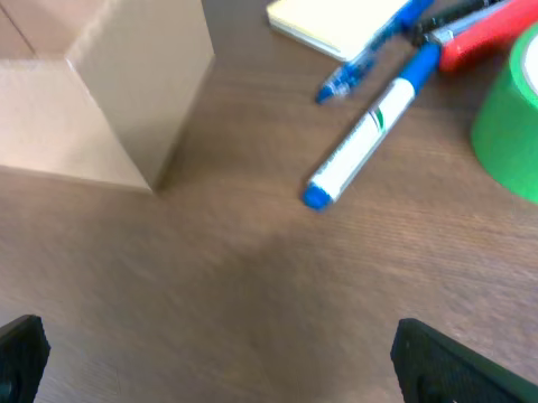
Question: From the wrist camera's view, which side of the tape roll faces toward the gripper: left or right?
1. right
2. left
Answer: 2. left

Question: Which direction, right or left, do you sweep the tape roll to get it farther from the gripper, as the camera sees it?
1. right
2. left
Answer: 1. right

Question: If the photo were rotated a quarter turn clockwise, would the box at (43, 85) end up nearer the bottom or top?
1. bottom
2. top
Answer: 2. top

